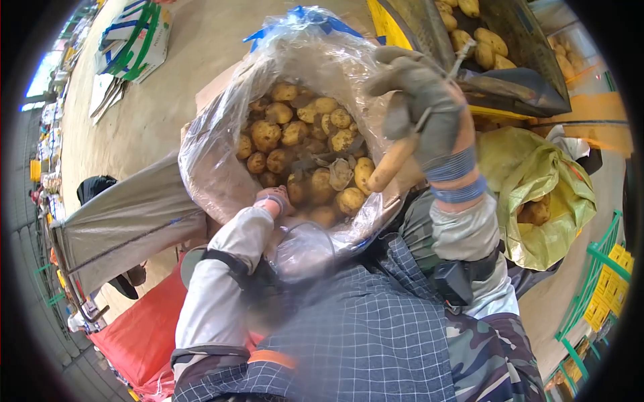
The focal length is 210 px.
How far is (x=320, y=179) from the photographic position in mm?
575

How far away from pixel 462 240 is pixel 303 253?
0.29m

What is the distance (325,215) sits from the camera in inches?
21.84

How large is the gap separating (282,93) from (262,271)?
49.8cm

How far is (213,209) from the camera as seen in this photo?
410 millimetres

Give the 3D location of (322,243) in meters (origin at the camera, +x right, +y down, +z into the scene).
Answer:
(-0.008, 0.077, 0.413)

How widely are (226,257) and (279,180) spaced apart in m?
0.36

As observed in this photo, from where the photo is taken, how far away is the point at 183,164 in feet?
1.28

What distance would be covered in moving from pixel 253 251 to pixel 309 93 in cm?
51.3

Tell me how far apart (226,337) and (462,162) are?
311 millimetres

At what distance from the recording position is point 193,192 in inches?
15.71

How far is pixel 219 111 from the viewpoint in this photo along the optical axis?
0.38 m

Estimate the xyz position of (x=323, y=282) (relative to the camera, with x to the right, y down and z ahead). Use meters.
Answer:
(-0.005, 0.153, 0.393)

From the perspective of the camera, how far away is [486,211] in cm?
16.6

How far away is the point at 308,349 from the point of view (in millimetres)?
185

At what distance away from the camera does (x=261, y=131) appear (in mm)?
565

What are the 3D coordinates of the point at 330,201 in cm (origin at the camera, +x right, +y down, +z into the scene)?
(1.4, -1.0, 58.0)
